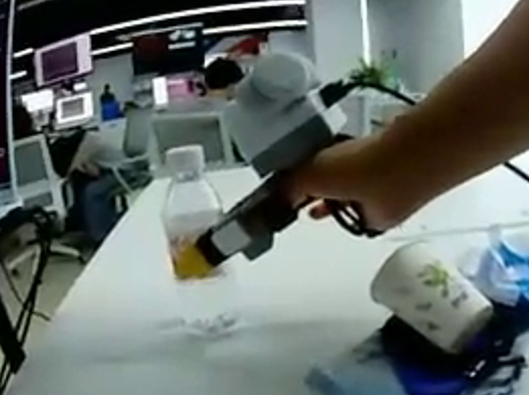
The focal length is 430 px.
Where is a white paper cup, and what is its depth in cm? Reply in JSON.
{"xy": [432, 296], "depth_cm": 31.5}
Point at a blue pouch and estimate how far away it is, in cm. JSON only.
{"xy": [418, 387], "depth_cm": 30.4}
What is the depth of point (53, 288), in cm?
224.9
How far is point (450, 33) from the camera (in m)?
4.365
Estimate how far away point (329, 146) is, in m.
0.291
